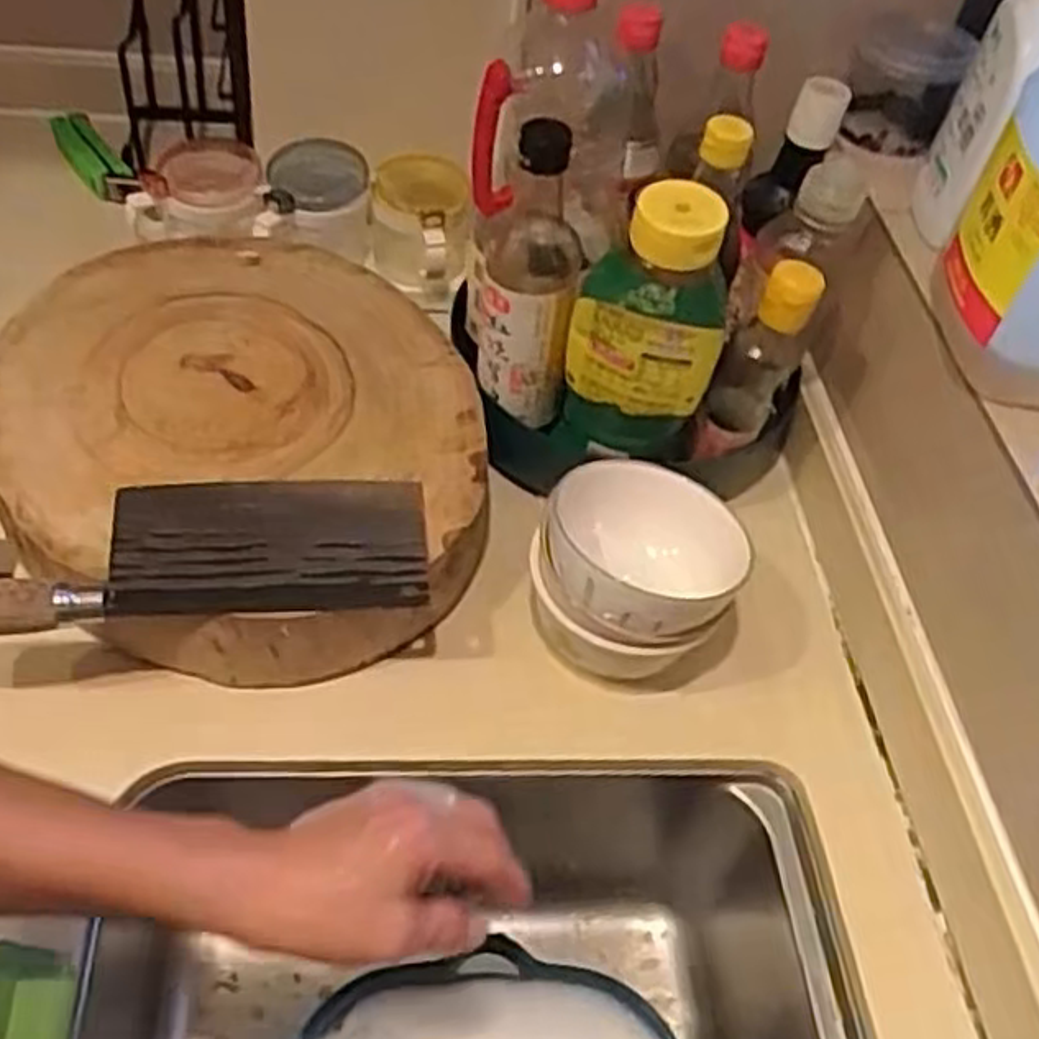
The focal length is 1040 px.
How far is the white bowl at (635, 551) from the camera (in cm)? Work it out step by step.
Edges: (545, 551), (753, 551)
Real size ≈ 12.8 cm
Apparent size = 753 - 545 = 208 px
Depth = focal length × real size / apparent size = 1040 × 12.8 / 208 = 64.0 cm
